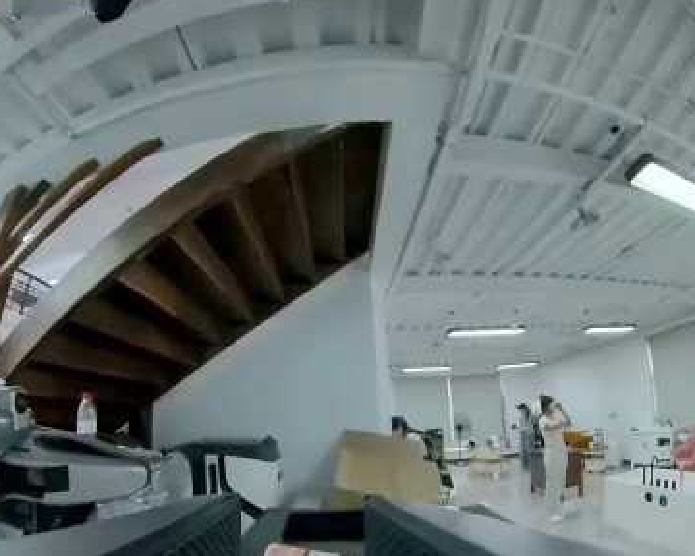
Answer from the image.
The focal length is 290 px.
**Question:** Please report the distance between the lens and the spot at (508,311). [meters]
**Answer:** 3.95

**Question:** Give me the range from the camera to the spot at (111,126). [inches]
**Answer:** 37

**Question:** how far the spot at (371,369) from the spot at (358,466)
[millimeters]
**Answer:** 852

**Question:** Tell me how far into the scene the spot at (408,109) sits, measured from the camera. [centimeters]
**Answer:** 115

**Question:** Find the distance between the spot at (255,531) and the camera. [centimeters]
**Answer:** 69

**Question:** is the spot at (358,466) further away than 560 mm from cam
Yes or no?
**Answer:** yes

